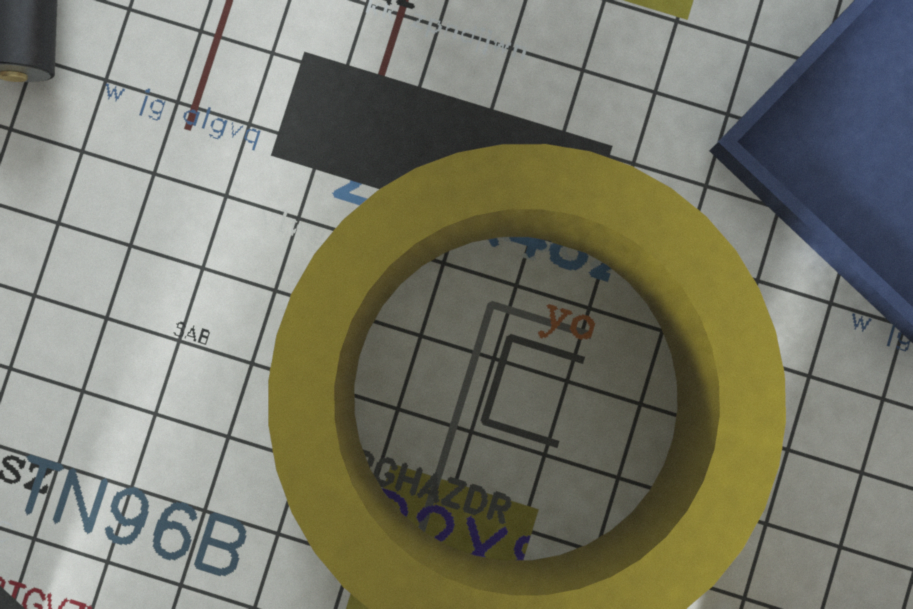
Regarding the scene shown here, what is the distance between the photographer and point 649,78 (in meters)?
0.298

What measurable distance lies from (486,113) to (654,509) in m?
0.101

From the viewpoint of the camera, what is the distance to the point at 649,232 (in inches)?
9.76

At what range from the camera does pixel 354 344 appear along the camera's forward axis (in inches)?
10.63

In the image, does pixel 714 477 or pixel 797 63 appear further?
pixel 797 63

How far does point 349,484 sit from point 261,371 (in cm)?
5.9

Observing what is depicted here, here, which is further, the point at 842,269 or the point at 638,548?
the point at 842,269

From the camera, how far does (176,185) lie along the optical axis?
0.975 ft

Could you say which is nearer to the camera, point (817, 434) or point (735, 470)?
point (735, 470)

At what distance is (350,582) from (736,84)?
0.487 ft

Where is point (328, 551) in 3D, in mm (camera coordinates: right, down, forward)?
(-25, 48, 244)

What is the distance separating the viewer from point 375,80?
0.299 m

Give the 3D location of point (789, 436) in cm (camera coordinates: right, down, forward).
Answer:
(7.8, 3.1, 29.3)

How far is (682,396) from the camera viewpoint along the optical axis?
0.941 ft

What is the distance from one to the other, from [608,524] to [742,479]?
0.054m

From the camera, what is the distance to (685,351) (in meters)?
0.275

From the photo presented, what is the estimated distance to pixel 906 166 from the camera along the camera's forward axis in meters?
0.294

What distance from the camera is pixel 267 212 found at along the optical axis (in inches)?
11.68

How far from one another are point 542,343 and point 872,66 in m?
0.102

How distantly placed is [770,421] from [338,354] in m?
0.086

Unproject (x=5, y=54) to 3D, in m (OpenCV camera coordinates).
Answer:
(-0.101, -0.056, 0.281)
